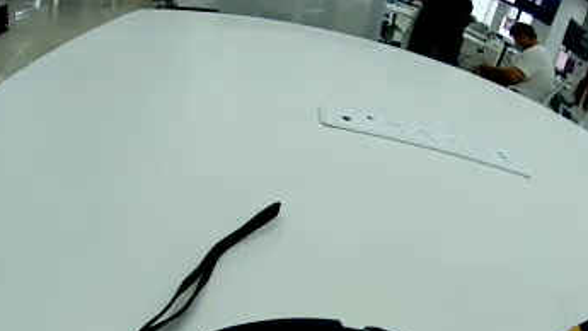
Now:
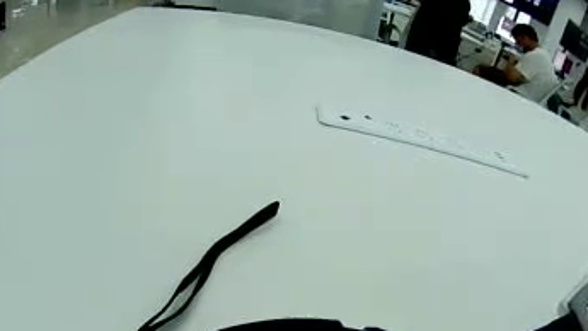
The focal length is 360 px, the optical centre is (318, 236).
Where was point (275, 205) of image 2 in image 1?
[276, 206]
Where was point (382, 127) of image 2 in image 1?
[384, 127]
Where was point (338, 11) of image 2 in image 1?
[340, 11]
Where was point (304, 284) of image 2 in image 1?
[305, 284]
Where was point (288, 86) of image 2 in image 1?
[290, 87]
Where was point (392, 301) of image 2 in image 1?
[394, 301]
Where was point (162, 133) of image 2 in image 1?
[164, 135]
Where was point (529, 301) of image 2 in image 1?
[531, 301]
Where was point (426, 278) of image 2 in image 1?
[428, 279]
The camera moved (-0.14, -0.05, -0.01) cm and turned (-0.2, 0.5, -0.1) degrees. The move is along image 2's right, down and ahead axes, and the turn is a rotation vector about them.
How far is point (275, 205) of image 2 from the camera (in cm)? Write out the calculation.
Same point in image 1: (276, 206)
Lens distortion: small
Without the rotation = (276, 206) rotated by (0.2, -0.5, 0.1) degrees = (273, 205)
Shift in x = 273 - 275 = -2 px, too small to triangulate
Estimated depth: about 23.6 cm
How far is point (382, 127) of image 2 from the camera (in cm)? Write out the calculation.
Same point in image 1: (384, 127)
Lens distortion: small
Without the rotation = (384, 127) rotated by (0.2, -0.5, 0.1) degrees = (381, 126)
Shift in x = 381 - 382 = -1 px, too small to triangulate
Estimated depth: about 40.1 cm
